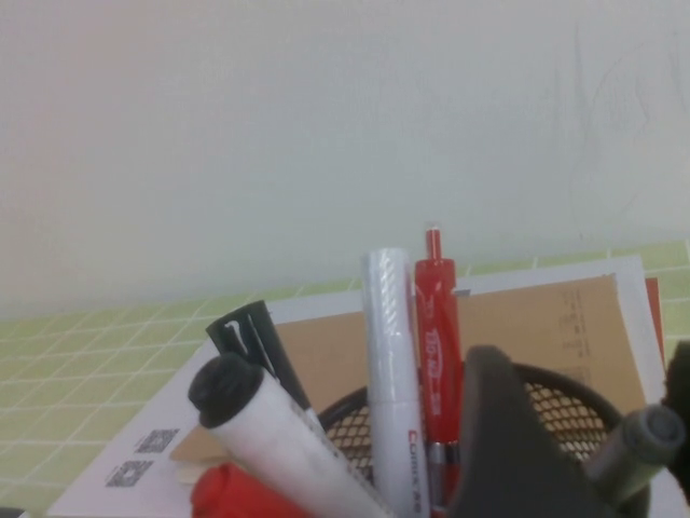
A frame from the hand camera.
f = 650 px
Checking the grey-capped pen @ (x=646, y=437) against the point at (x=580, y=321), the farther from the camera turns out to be the point at (x=580, y=321).
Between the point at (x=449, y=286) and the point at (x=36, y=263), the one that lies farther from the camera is the point at (x=36, y=263).
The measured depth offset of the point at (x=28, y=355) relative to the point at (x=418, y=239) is 4 in.
